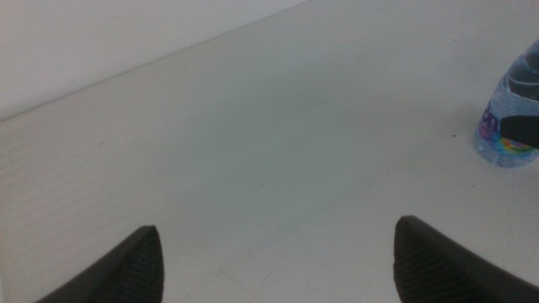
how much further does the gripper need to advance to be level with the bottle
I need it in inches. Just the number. 9.4
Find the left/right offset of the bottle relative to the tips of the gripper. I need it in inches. right 8.6
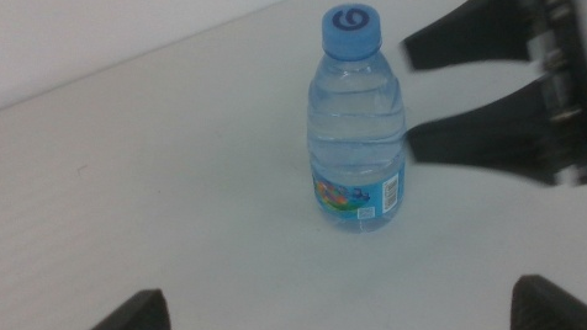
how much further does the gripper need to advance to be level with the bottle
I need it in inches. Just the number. 8.0
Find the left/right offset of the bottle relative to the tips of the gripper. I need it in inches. right 0.5
